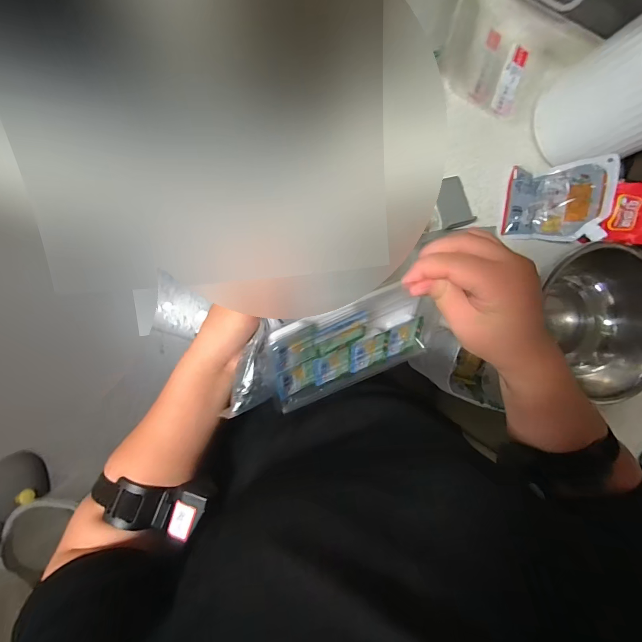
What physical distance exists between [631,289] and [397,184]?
18.92 inches

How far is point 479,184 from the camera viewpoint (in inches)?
25.86

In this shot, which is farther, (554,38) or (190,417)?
(554,38)

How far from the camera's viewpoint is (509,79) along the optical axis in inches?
25.33

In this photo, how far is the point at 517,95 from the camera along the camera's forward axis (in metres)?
0.66

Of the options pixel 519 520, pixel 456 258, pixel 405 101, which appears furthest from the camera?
pixel 405 101

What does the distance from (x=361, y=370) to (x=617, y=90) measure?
1.943 feet

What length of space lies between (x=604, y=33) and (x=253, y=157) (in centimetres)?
80.3

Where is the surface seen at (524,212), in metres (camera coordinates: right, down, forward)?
(0.386, -0.205, 0.642)

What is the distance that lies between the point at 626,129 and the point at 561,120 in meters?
0.11

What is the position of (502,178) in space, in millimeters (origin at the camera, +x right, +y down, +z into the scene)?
(353, -276, 658)

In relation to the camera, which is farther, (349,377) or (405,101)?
(405,101)

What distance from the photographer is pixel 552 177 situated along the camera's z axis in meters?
0.64

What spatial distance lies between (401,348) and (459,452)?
0.11 m

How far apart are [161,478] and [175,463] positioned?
16 millimetres

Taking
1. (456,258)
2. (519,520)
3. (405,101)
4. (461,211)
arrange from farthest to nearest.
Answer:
(461,211) > (405,101) > (519,520) > (456,258)

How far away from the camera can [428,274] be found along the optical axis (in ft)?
0.79

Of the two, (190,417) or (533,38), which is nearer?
(190,417)

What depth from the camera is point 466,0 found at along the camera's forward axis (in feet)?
1.87

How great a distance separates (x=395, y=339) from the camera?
323mm

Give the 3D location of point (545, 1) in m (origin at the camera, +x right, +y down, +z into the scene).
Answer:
(0.372, -0.529, 0.566)

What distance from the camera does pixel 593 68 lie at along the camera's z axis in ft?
1.76

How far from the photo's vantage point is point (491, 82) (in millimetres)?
635
